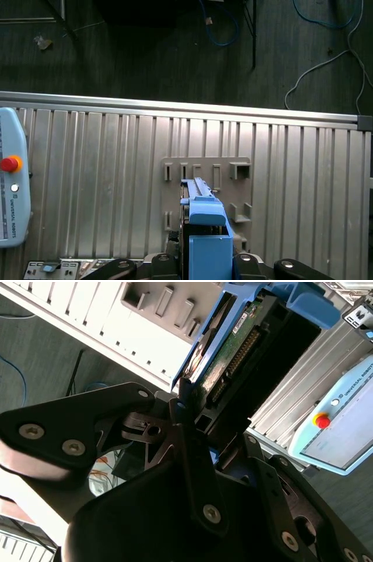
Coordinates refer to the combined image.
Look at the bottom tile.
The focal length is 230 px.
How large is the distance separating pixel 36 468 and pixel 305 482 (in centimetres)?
11.4

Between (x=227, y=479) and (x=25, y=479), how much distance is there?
71 mm

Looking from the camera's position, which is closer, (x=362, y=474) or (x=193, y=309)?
(x=193, y=309)

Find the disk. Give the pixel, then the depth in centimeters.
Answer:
(224,361), 12.4 centimeters

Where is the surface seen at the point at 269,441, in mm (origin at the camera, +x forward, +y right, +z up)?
(635, 228, -57)

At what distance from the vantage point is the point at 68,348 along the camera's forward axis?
1362 millimetres

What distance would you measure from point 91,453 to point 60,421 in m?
0.02

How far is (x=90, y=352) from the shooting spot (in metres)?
1.37

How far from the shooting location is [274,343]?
10.3 centimetres

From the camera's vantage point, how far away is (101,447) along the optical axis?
0.10 metres

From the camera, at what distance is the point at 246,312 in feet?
0.40

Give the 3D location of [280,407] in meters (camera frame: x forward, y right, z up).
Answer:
(0.580, 0.236, 0.035)

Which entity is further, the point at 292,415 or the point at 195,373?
the point at 292,415

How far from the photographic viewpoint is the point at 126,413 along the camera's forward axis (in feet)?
0.34

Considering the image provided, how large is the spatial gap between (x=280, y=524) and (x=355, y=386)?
549 millimetres

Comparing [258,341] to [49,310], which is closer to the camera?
[258,341]

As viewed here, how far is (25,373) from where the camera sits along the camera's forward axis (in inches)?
57.38

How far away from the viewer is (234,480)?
9.6 cm
